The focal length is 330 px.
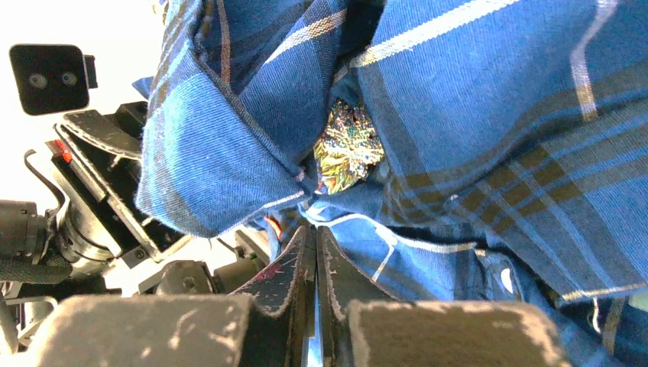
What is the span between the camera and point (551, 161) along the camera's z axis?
97mm

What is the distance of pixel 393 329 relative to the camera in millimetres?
32

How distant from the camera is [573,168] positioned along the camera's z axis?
3.65 inches

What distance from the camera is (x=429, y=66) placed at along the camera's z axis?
0.310 feet

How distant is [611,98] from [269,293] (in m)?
0.102

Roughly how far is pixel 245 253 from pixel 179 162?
44.8 centimetres

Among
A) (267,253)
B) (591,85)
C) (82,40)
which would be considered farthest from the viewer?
(82,40)

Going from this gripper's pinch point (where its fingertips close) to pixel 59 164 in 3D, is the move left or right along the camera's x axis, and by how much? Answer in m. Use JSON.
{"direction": "left", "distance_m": 0.154}

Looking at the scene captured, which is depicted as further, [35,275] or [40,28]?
[40,28]

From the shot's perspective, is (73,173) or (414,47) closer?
(414,47)

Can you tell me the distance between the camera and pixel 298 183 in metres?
0.097

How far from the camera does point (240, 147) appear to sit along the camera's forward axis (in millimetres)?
91

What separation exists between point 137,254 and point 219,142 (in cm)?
14.8

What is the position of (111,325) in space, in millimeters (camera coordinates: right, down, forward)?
(-21, 14, 32)

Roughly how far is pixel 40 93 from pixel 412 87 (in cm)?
23.2

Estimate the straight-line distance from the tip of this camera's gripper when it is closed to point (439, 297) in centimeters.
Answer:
6.4

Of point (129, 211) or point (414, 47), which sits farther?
point (129, 211)

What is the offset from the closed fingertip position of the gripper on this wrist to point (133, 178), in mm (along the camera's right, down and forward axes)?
(-114, -25, 53)

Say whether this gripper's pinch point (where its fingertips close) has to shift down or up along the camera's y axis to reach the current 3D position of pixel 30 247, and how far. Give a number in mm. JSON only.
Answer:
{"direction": "down", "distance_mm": 22}

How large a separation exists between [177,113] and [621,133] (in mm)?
119

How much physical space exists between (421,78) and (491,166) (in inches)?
1.46

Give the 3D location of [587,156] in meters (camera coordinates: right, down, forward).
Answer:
(0.073, -0.008, 0.090)

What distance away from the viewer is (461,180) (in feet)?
0.361

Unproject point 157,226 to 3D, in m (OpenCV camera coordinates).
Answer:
(-0.101, 0.025, 0.200)

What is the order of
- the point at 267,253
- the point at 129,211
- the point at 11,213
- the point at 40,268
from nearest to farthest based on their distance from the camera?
the point at 129,211 → the point at 11,213 → the point at 40,268 → the point at 267,253

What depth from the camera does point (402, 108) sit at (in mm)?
105

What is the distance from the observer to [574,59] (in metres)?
0.085
